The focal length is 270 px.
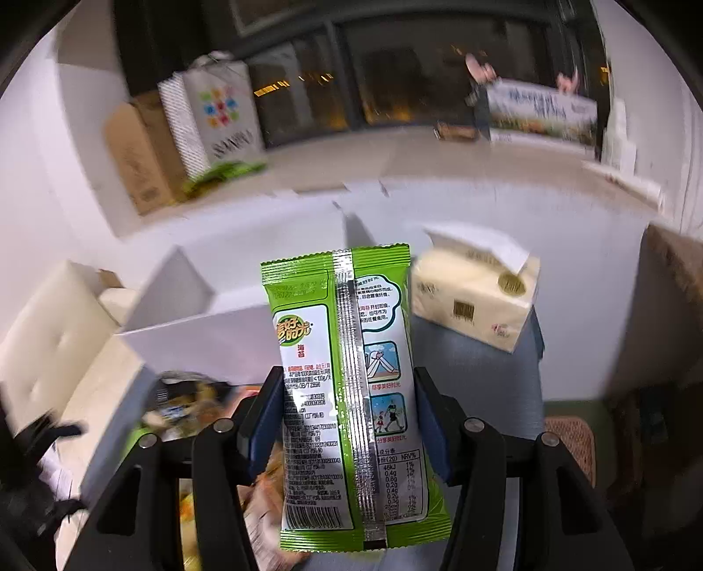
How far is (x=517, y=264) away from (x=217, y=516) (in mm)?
286

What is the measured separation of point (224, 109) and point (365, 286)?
0.932 m

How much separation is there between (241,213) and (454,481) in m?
0.519

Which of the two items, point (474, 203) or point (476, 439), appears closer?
point (476, 439)

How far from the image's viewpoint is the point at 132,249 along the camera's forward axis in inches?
26.87

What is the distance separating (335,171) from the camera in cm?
44.2

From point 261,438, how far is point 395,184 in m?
0.366

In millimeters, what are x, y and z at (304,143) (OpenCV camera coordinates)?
(-142, -542, 793)

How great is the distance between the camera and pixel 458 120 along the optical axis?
2.109 ft

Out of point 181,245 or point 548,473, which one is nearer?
point 548,473

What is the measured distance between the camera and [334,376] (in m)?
0.105

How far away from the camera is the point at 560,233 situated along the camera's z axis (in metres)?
0.306

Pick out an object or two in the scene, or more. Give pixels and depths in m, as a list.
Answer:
- white box (206, 334): 0.252 m
- grey bench (483, 378): 0.248 m
- green snack packet (351, 395): 0.101 m
- cream tissue pack (474, 303): 0.253 m

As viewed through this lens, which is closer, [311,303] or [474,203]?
[311,303]

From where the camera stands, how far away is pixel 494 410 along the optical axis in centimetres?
22.0

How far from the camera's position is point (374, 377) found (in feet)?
0.342

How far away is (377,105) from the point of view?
697 millimetres

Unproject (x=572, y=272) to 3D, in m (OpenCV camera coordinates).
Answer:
(0.385, -0.054, 0.338)
